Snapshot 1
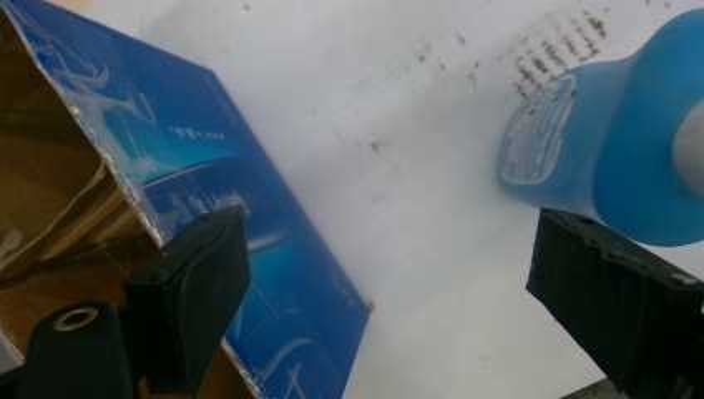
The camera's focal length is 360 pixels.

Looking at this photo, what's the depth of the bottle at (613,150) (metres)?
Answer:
0.123 m
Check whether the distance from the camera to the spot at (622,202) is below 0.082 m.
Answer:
No
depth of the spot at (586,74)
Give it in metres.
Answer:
0.177 m
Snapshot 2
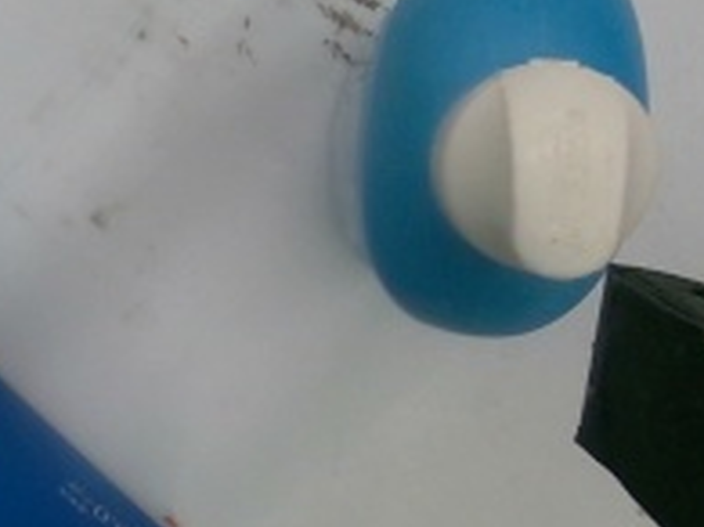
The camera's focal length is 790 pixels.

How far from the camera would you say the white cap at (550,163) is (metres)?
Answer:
0.123 m
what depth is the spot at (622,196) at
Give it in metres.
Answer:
0.126 m
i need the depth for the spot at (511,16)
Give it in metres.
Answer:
0.146 m
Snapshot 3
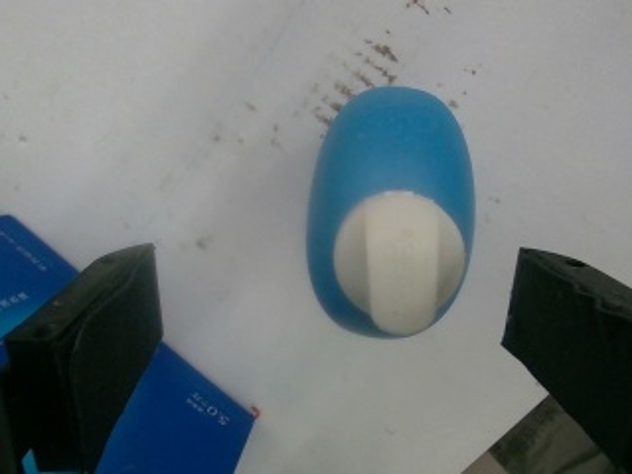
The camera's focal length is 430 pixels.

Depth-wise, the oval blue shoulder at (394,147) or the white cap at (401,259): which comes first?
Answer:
The white cap
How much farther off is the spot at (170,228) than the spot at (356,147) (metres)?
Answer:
0.177 m
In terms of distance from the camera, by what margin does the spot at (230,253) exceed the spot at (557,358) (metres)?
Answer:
0.223 m
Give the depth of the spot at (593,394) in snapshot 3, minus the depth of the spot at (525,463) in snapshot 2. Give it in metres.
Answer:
-0.263 m
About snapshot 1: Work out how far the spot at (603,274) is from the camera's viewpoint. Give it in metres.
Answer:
0.073 m
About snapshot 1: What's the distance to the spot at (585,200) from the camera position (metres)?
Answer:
0.133 m
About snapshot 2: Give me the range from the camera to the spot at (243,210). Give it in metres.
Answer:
0.314 m
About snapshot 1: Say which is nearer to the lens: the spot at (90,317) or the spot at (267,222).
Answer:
The spot at (90,317)
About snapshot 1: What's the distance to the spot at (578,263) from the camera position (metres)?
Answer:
0.080 m
